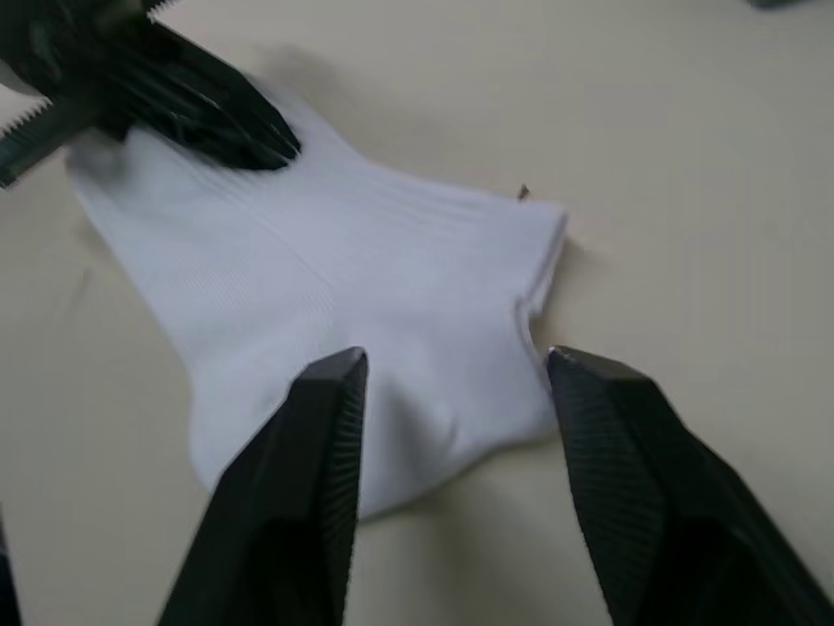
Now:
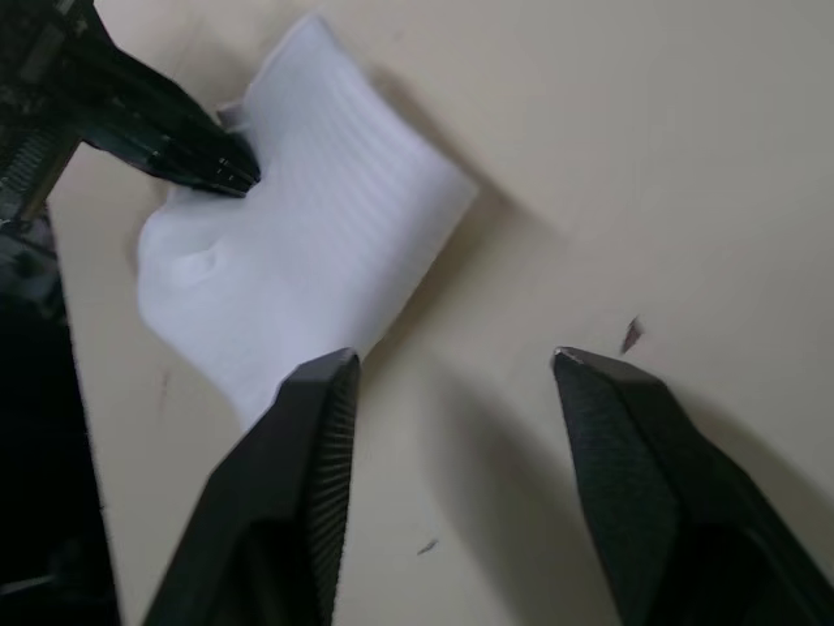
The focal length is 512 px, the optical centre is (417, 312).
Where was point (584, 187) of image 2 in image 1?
[520, 123]
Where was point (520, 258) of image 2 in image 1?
[478, 162]
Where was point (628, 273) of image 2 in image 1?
[554, 163]
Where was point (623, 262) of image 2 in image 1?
[550, 158]
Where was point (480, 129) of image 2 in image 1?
[441, 97]
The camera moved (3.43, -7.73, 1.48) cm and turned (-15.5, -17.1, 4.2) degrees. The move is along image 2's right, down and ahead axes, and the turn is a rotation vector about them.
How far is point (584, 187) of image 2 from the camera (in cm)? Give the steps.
Match in image 1: (520, 123)
Lens distortion: small
Corrected for the turn = (520, 123) rotated by (15.5, 17.1, -4.2) degrees = (705, -112)
Parallax in y = -112 − 187 = -299 px
Pixels from centre = -112 − 312 = -424 px
Depth = (focal length × move down − pixels from centre × move ahead) / parallax = (512 × (-7.73) − (-424) × 1.48) / (-299) = (-3957.76 − (-627.52)) / (-299) = -3330.24 / (-299) = 11.1 cm
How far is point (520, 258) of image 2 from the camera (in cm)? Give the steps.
Match in image 1: (478, 162)
Lens distortion: small
Corrected for the turn = (478, 162) rotated by (15.5, 17.1, -4.2) degrees = (645, -41)
Parallax in y = -41 − 258 = -299 px
Pixels from centre = -41 − 312 = -353 px
Depth = (focal length × move down − pixels from centre × move ahead) / parallax = (512 × (-7.73) − (-353) × 1.48) / (-299) = (-3957.76 − (-522.44)) / (-299) = -3435.32 / (-299) = 11.5 cm
